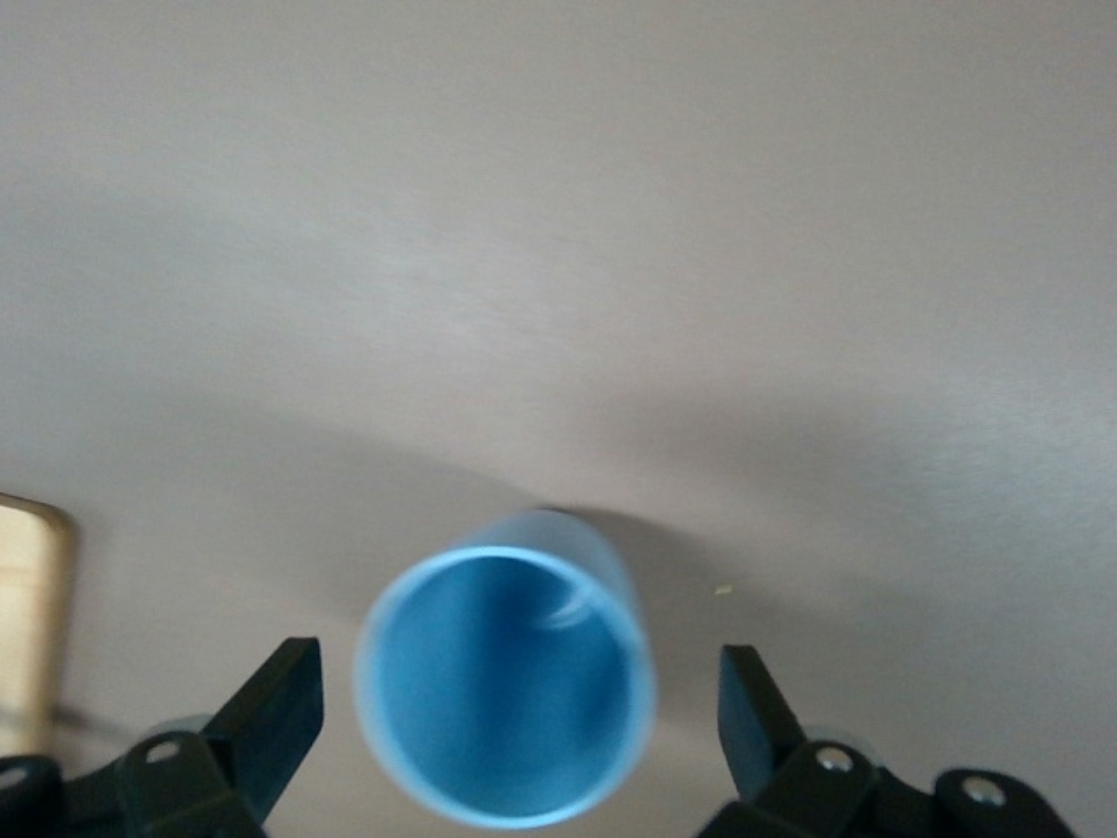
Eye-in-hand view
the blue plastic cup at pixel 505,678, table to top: 10.2 centimetres
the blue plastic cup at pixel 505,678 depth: 25.1 centimetres
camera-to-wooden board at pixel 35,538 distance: 29.5 centimetres
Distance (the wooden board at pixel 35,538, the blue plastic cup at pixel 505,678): 22.0 centimetres
